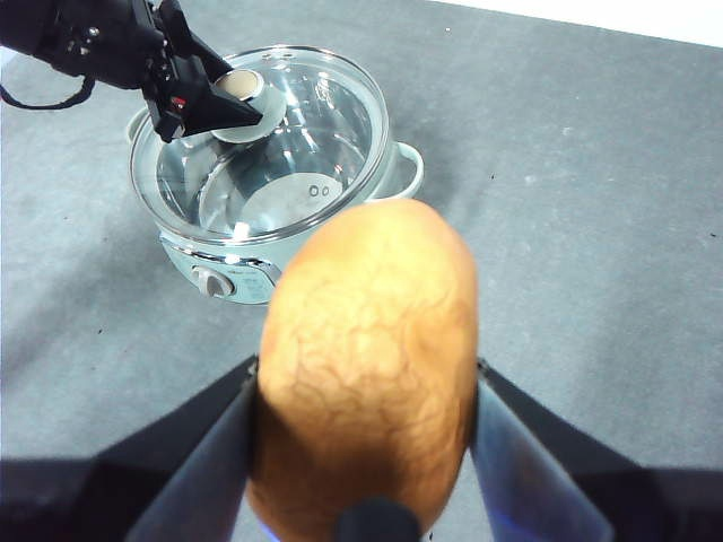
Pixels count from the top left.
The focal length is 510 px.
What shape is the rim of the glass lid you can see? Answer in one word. Round
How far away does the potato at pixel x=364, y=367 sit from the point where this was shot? The range from the camera to the potato at pixel x=364, y=367 is 3.7 in.
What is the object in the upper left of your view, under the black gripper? It is a pale green electric cooking pot with a glass lid.
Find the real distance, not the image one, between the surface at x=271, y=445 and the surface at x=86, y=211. Straight-line distance, the surface at x=271, y=445 to the surface at x=86, y=211: 24.7 in.
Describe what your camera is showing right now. A yellowish-brown, potato-like object is held close to the camera in a gripper, while another black gripper touches the knob of a glass lid on a pale electric pot on a grey surface.
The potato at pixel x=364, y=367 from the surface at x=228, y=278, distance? The straight-line distance between the potato at pixel x=364, y=367 and the surface at x=228, y=278 is 14.6 in.
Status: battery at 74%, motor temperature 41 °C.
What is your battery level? 74%
